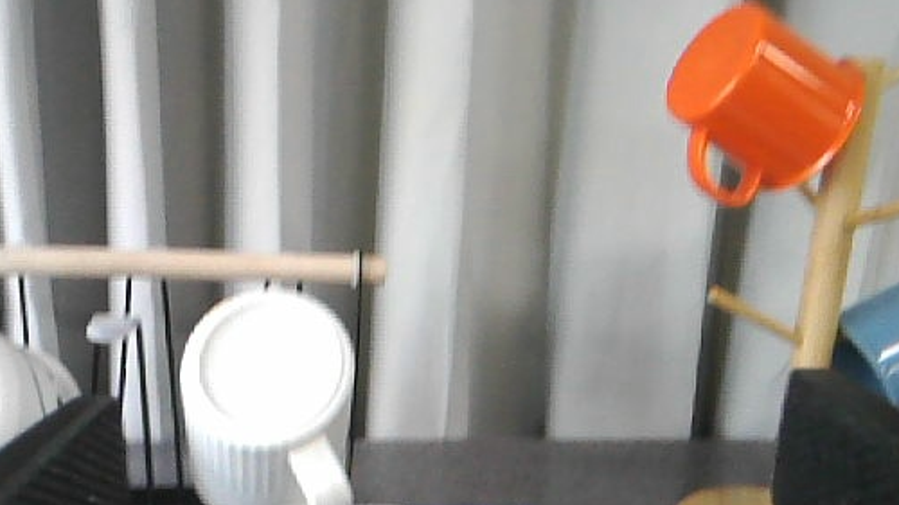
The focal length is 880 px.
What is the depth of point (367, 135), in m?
0.603
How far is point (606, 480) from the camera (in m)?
0.600
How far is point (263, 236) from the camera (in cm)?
57.4
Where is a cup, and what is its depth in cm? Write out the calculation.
Location: (757, 96)
Opposite edges: (676, 63), (830, 160)
Apparent size = sqrt((830 - 676)^2 + (160 - 63)^2) = 182 px
Real size: about 9.3 cm
Depth = focal length * real size / apparent size = 880 * 9.3 / 182 = 45.0 cm
